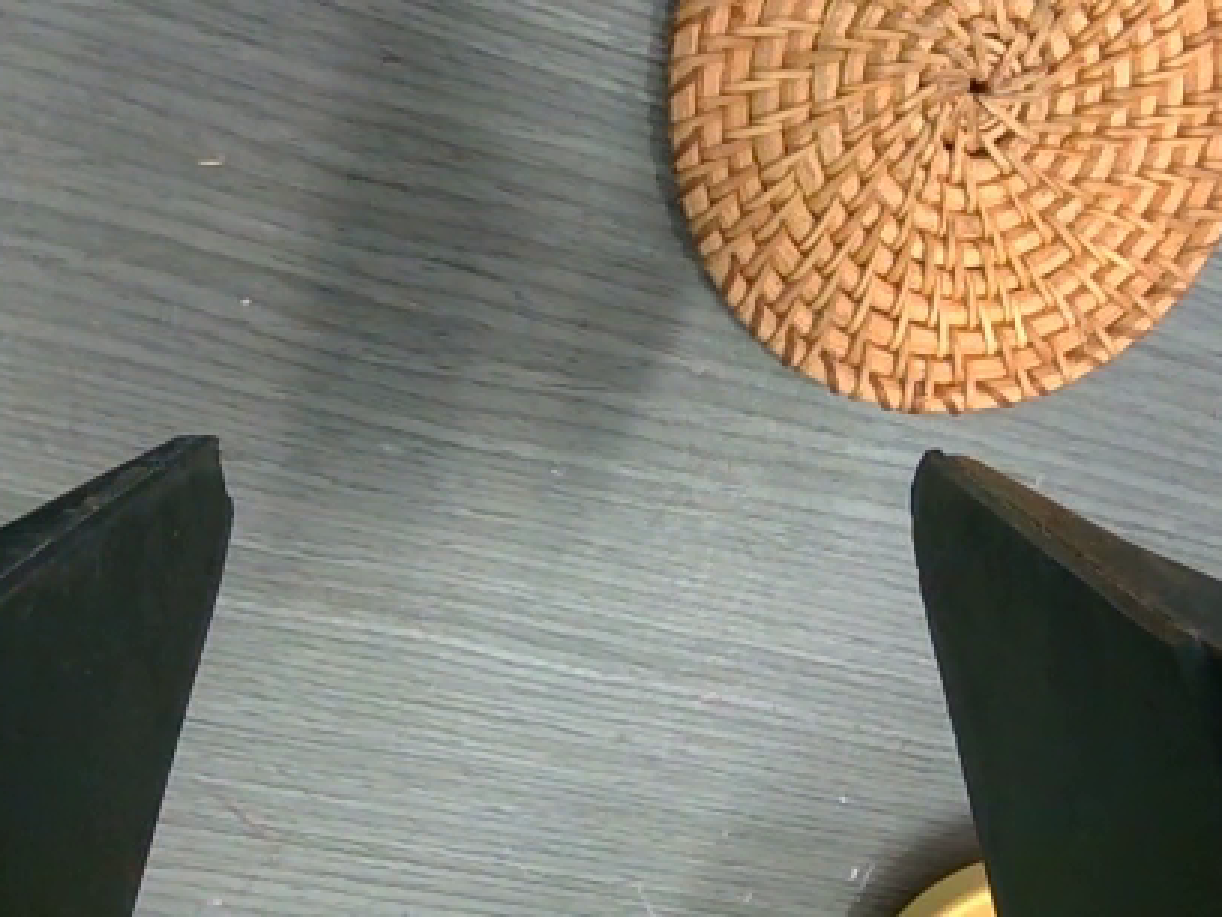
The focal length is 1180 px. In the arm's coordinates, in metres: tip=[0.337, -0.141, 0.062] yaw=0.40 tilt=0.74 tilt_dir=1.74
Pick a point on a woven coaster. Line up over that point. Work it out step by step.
Woven coaster: pixel (965, 46)
Going straight down, the gripper lands at: (510, 390)
Error right in the image ≈ 0.072 m
Error up in the image ≈ 0.057 m
Image right, in the arm's axes = (cos(yaw), sin(yaw)) = (cos(0.40), sin(0.40)) = (0.921, 0.389)
Image up, in the arm's axes = (-sin(yaw), cos(yaw)) = (-0.389, 0.921)
Move = error right * image right + error up * image up = 0.072 * (0.921, 0.389) + 0.057 * (-0.389, 0.921) = (0.044, 0.081) m
Target = tip + move = (0.337, -0.141) + (0.044, 0.081) = (0.381, -0.060) m
Distance to move = sqrt(0.044^2 + 0.081^2) = 0.092 m
Lined up before the move (within 0.02 m)? 0.092 >= 0.02, so no
